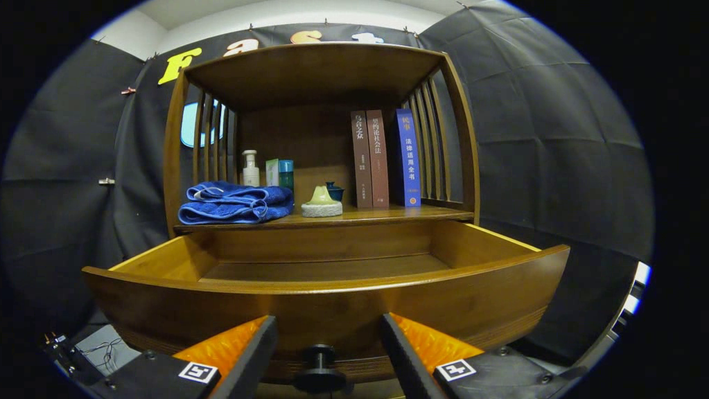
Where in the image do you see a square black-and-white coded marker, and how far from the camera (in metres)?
(198,372), 0.042 metres

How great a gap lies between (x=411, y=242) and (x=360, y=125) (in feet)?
1.08

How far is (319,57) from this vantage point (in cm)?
38.4

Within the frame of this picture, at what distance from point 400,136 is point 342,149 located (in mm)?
221

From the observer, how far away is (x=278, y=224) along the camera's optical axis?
32.6cm

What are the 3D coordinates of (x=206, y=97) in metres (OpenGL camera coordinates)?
(-0.361, 0.321, -0.436)

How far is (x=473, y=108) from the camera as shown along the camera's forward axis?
3.003 feet

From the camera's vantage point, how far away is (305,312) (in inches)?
4.56

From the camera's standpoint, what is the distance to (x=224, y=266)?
1.346ft

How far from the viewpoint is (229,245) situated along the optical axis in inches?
16.84

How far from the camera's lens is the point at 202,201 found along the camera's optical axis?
12.64 inches

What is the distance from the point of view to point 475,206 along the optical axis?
1.163 feet

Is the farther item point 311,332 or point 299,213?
point 299,213

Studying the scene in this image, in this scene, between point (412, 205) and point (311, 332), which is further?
point (412, 205)

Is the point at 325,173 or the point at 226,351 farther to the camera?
the point at 325,173

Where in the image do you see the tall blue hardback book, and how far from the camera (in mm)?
[408, 157], 511 mm

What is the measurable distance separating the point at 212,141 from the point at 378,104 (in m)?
0.52

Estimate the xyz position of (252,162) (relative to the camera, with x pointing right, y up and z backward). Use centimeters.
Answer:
(-26.3, 11.8, -54.8)

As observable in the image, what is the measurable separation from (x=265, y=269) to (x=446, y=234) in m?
0.37
